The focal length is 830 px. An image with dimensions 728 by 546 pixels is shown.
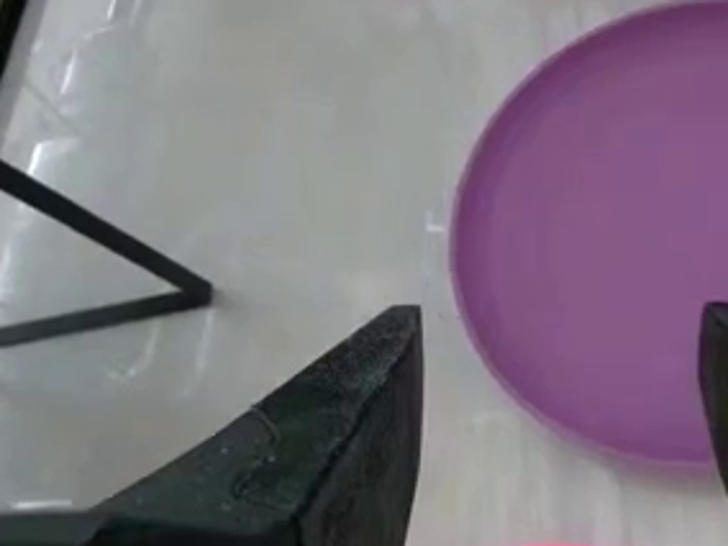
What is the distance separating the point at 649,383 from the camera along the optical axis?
0.973ft

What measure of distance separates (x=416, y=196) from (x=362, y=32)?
0.379ft

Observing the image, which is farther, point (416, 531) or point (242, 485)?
point (416, 531)

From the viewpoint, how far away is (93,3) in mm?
575

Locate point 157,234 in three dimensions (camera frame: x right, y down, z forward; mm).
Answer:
(-107, -21, 459)

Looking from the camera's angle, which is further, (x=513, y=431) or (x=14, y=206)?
(x=14, y=206)

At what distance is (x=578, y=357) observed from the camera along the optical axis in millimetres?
312

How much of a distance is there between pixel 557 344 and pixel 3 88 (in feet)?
1.42

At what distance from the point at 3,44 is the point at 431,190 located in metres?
0.37

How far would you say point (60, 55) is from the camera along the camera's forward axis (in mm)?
567

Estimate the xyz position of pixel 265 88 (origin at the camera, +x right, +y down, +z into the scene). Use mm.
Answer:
(-53, -103, 467)

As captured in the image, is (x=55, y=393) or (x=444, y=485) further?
(x=55, y=393)

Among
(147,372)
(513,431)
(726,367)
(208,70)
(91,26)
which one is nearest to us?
(726,367)

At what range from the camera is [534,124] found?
1.188 feet

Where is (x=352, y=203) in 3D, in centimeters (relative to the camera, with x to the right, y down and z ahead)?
(-0.4, -3.4, 40.6)

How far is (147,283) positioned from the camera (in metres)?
0.45

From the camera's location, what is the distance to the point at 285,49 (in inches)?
18.60

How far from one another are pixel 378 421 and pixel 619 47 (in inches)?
12.35

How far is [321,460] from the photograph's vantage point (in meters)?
0.07

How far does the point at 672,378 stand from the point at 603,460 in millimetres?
40

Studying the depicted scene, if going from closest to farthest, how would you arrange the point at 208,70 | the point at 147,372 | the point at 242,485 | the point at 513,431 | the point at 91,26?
the point at 242,485 → the point at 513,431 → the point at 147,372 → the point at 208,70 → the point at 91,26

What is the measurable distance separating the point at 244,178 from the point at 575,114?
18.0cm

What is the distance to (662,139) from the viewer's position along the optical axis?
0.34m
